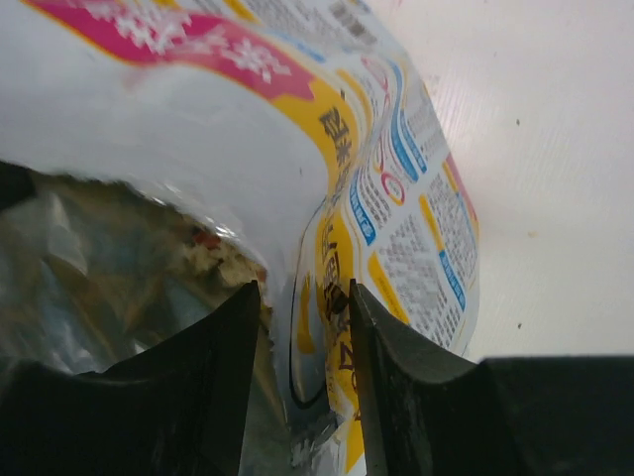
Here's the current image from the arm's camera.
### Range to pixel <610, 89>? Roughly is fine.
0.35 m

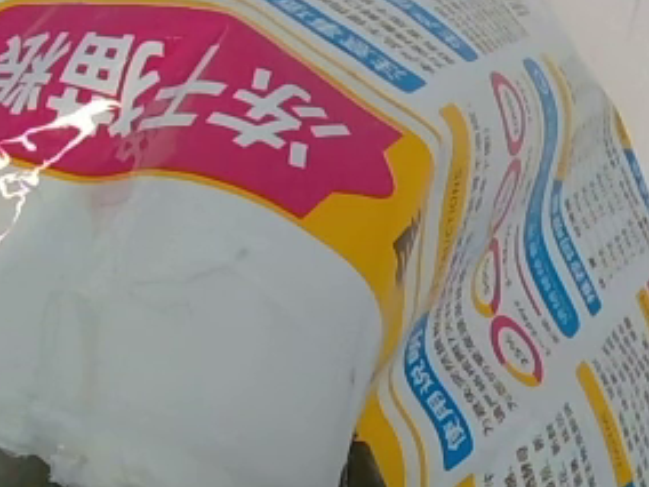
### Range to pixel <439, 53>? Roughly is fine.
0.19 m

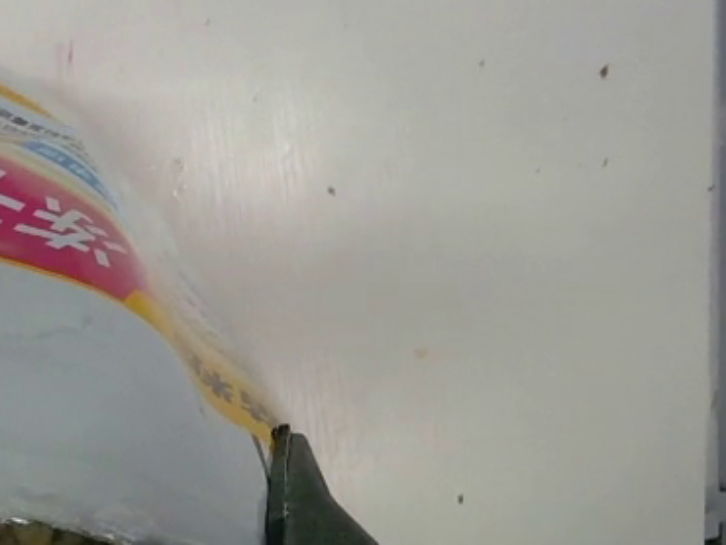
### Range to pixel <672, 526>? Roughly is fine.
0.53 m

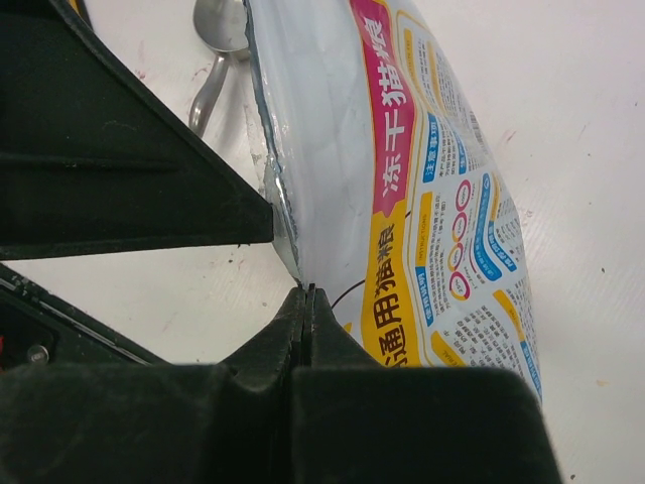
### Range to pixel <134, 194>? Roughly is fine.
0.11 m

